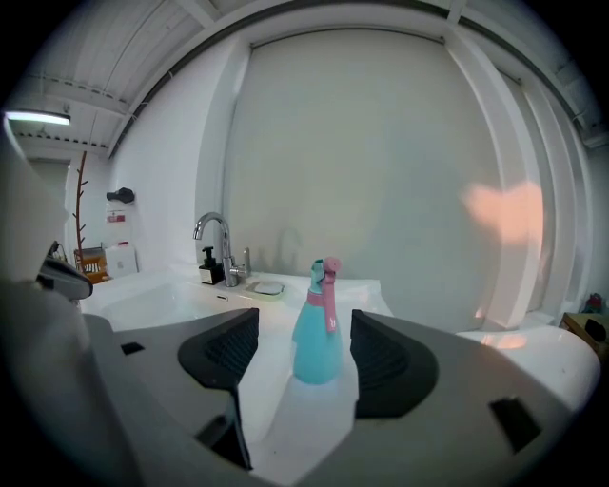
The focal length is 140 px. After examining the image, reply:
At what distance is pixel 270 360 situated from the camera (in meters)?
0.284

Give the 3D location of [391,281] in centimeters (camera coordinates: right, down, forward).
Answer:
(35.9, 17.0, 53.6)

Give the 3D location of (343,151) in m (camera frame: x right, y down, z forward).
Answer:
(0.159, -0.376, 0.541)

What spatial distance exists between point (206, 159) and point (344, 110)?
713 millimetres

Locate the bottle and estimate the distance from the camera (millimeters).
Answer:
(316, 329), 167 millimeters

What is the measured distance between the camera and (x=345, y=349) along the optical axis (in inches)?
9.61

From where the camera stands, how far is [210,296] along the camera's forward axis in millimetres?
440

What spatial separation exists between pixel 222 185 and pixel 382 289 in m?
0.943

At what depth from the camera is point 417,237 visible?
0.499 metres

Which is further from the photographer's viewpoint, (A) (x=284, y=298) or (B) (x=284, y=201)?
(B) (x=284, y=201)

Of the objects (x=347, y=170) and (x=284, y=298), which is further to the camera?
(x=347, y=170)

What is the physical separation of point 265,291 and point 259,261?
273mm

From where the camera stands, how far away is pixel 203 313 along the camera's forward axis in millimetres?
430

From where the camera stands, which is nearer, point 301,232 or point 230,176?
point 301,232

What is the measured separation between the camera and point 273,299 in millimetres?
401

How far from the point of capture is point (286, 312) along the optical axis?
14.94 inches

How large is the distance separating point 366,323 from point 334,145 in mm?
667

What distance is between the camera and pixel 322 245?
0.594 meters
